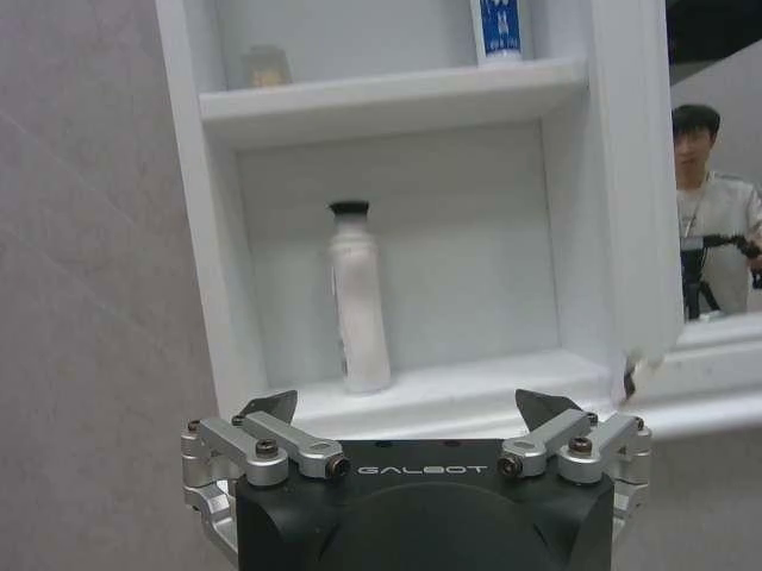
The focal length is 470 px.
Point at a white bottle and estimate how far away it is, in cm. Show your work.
Pixel: (353, 244)
Endpoints: (347, 202), (368, 391)
Apparent size = √((368 − 347)² + (391 − 202)²) = 190 px
True size ≈ 14.5 cm
Depth = focal length × true size ÷ apparent size = 470 × 14.5 ÷ 190 = 35.9 cm
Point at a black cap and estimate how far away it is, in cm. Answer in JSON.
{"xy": [345, 207], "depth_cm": 35.1}
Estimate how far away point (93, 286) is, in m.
0.397
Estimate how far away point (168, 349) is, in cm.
40.5
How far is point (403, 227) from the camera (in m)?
0.409
